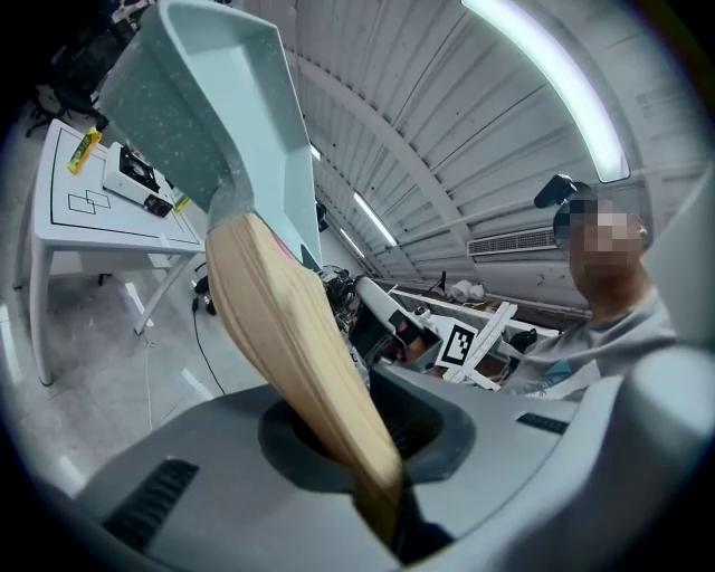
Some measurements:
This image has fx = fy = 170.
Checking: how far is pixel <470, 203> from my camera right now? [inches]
64.4 in
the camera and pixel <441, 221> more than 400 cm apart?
nope
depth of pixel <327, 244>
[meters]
4.706 m
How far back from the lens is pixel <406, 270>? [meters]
4.432 m
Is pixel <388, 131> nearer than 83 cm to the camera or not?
nope
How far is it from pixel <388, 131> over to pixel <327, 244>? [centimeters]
340.5 cm
